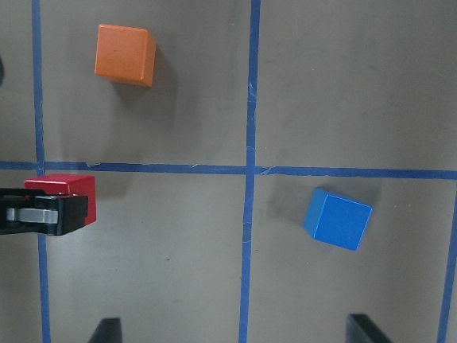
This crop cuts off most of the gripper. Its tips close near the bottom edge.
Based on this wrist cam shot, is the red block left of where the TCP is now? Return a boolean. true
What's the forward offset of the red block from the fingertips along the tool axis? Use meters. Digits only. 0.193
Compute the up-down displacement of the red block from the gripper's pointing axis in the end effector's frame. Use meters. up: 0.048
